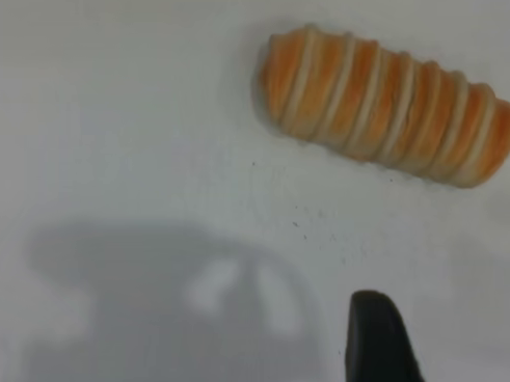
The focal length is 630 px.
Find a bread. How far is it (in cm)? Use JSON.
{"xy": [354, 97], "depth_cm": 30.1}
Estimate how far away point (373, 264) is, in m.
0.335
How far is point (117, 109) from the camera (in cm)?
32.7
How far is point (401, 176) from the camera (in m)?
0.346
